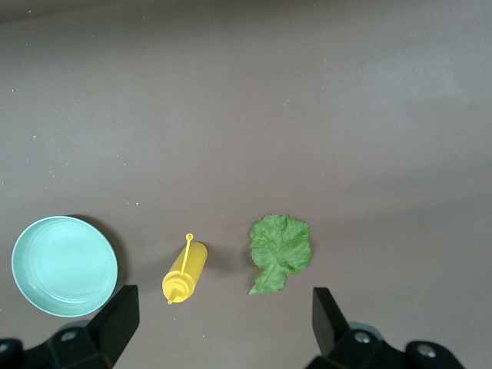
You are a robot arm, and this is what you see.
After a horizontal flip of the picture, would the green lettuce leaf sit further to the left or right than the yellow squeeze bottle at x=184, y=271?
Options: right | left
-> left
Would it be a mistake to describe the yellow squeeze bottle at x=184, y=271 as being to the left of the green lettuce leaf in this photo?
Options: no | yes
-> no
